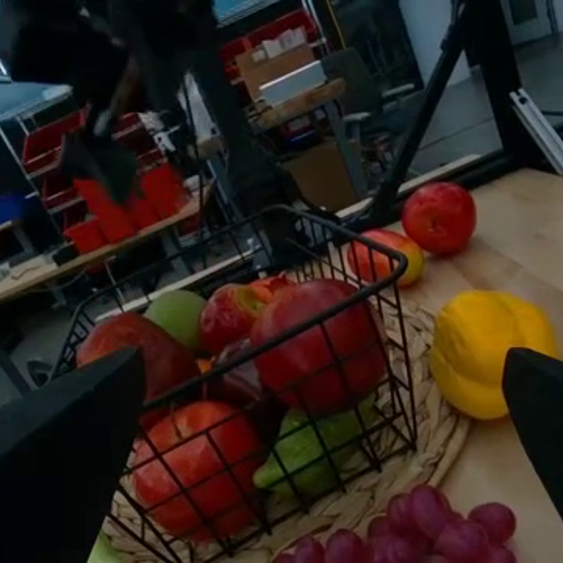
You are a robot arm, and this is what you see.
Query: Given the dark-red fruit seen at (459, 537), is the basket seen at (368, 462) left or right of it in the image?
[1] left [2] right
Result: 1
Query: If someone dragged the green pear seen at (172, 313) to the dark-red fruit seen at (459, 537), would that drag bring the object closer to the camera or farther from it?
[1] farther [2] closer
Result: 2
Query: For avoiding the green pear, which lateral direction is correct for the gripper?
[1] left [2] right
Result: 2
Query: Which is it for the dark-red fruit seen at (459, 537) to reach the basket seen at (368, 462): farther from the camera, or closer to it?
[1] closer [2] farther
Result: 2
